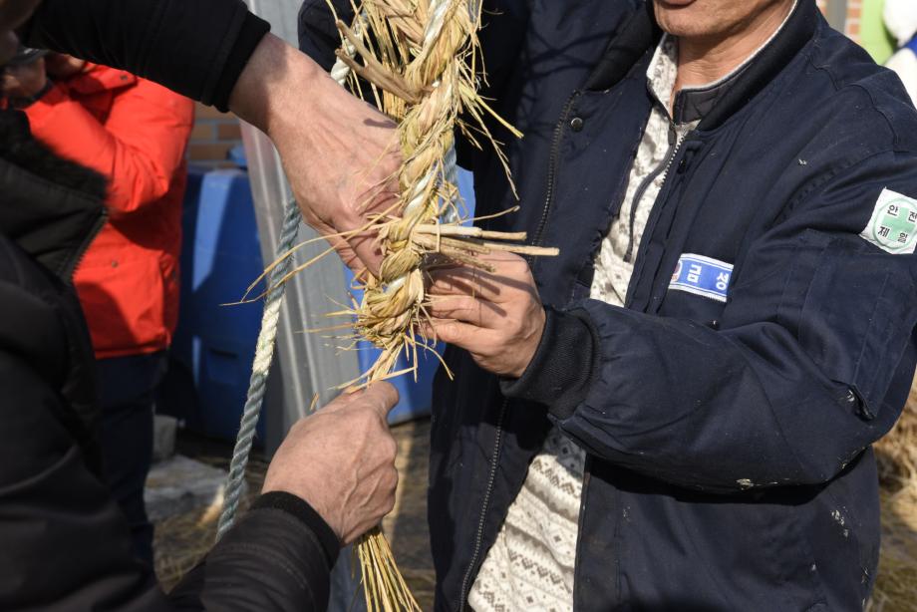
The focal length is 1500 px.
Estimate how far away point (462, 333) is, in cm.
168.0
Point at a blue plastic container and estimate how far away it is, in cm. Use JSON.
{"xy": [204, 301], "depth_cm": 388.2}
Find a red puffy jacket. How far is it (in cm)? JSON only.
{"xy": [134, 200], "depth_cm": 276.5}
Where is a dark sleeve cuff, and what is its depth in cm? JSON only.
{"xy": [559, 364], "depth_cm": 171.5}
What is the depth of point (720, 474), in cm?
174.7
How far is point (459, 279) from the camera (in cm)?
166.2
